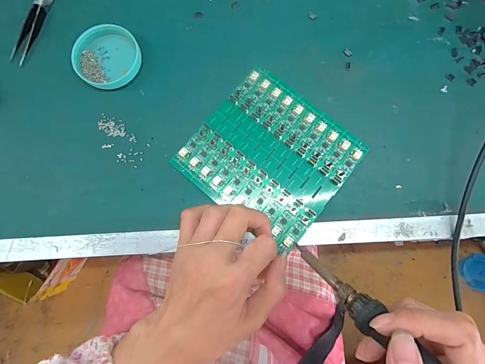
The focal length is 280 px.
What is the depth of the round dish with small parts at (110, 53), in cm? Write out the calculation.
Opposite edges: (70, 56), (141, 56)
True size ≈ 7.2 cm
Size in the image = 141 - 70 = 71 px
Depth = focal length * true size / size in the image = 280 * 7.2 / 71 = 28.4 cm
